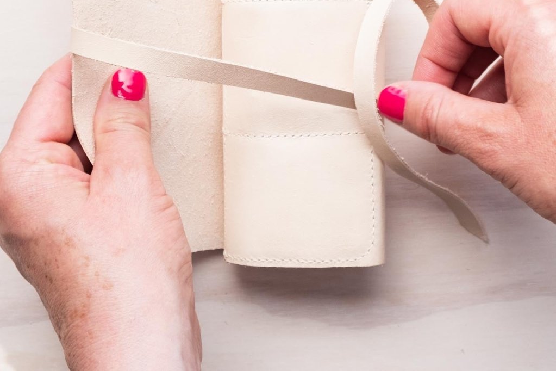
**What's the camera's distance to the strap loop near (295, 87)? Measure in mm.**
414mm.

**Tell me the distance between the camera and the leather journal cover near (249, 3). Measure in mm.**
426mm.

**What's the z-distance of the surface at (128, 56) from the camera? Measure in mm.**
413mm.

